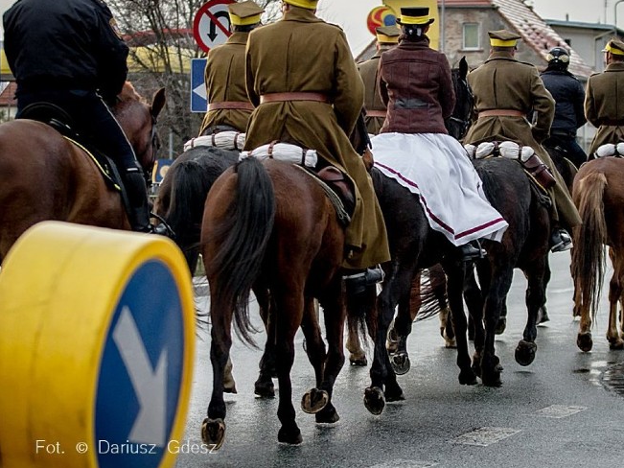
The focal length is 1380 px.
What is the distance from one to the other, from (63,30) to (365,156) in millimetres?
2210

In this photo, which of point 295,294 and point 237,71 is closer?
point 295,294

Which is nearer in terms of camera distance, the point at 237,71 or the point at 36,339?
the point at 36,339

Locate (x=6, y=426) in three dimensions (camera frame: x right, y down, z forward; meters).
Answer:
(-0.73, 0.46, 3.31)

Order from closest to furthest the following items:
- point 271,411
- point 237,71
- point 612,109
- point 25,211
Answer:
point 25,211, point 271,411, point 237,71, point 612,109

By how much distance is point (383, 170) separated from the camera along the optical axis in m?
9.57

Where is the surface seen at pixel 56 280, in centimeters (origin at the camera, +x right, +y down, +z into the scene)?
(-62, 11, 334)

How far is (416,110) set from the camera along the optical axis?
32.7 ft

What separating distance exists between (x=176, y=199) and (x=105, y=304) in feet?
21.6

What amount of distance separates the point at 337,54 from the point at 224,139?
241 centimetres

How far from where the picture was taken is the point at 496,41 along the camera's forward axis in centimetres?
1192

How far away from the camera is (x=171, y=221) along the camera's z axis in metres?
9.80

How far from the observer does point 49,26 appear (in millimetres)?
7875

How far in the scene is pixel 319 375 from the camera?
8.35 meters

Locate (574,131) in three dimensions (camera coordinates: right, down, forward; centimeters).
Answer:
(280, -109, 1467)

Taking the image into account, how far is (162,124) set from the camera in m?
39.2

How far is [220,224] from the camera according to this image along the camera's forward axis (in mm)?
7452

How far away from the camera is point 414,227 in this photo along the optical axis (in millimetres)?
9532

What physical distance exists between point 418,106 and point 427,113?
0.08 meters

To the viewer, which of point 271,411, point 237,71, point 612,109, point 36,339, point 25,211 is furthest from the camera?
point 612,109

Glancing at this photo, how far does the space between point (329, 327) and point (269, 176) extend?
136cm

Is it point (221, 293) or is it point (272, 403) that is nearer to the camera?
point (221, 293)

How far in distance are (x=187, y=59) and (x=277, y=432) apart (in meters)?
31.2
